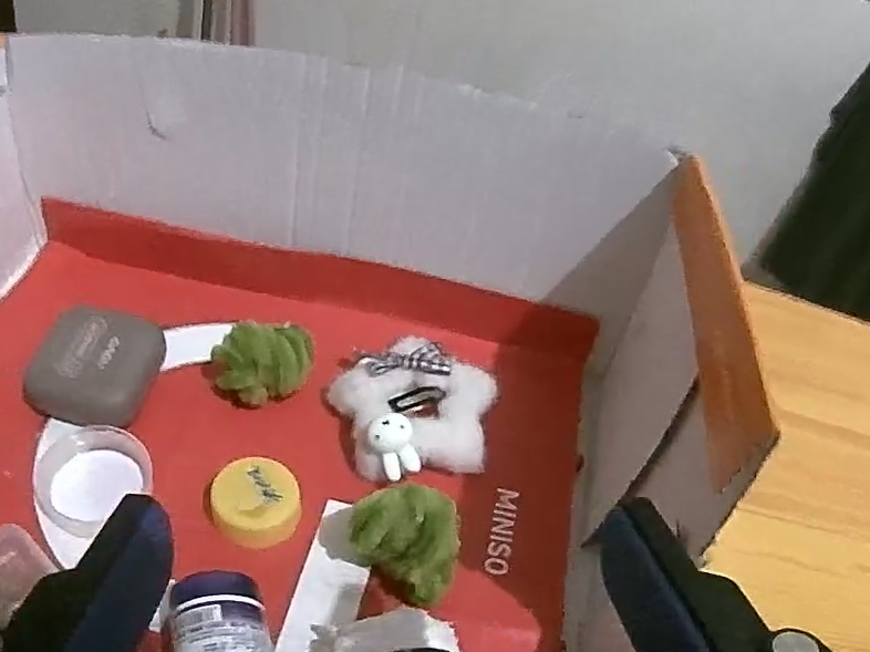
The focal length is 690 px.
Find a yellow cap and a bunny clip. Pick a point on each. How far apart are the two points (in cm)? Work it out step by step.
Yellow cap: at (256, 498), depth ≈ 21.4 cm
Bunny clip: at (411, 415), depth ≈ 25.0 cm
Gap across the image ≈ 5.6 cm
Depth gap = 25.0 − 21.4 = 3.6 cm
Distance = √(gap across the image² + depth gap²) = √(5.6² + 3.6²) = 6.7 cm
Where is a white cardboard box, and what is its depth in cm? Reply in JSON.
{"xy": [344, 142], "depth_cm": 24.9}
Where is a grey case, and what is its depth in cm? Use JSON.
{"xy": [95, 363], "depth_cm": 23.7}
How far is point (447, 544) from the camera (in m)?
0.20
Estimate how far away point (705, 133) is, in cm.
116.3
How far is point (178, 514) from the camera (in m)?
0.22
